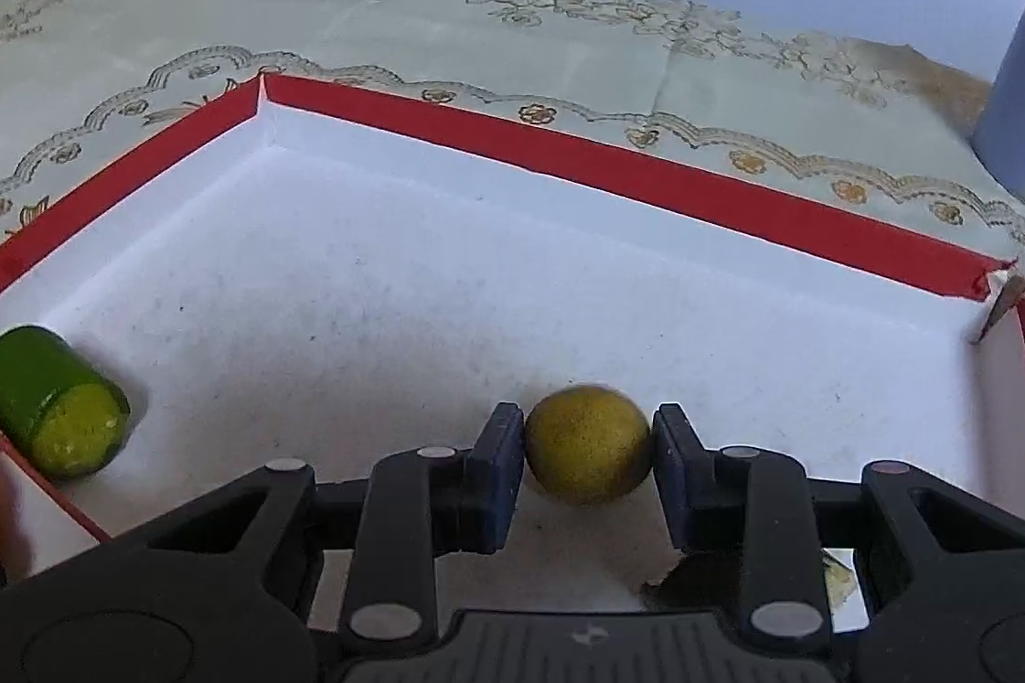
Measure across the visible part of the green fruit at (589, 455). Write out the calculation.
Physical size ≈ 2.4 cm
Edges: (578, 386), (597, 502)
Apparent size = √((597 - 578)² + (502 - 386)²) = 118 px
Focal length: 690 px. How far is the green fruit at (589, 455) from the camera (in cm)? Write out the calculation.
Distance = focal length × physical size / apparent size = 690 × 2.4 / 118 = 14.0 cm
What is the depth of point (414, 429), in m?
0.177
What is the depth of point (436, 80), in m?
0.358
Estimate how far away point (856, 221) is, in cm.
22.6
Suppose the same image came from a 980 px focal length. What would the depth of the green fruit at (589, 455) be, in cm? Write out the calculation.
Distance = focal length × physical size / apparent size = 980 × 2.4 / 118 = 19.9 cm
